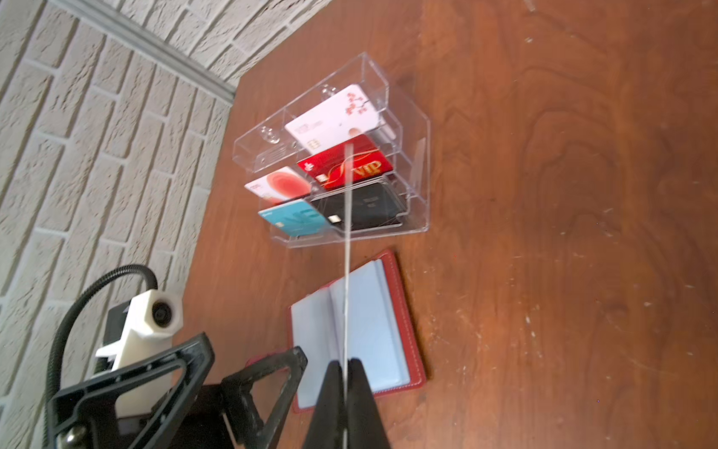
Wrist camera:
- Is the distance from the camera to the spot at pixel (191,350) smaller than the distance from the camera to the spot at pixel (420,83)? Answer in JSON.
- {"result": true}
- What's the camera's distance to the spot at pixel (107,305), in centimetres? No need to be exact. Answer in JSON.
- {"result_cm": 55}
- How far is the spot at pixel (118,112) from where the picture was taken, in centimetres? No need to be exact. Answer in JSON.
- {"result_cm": 57}
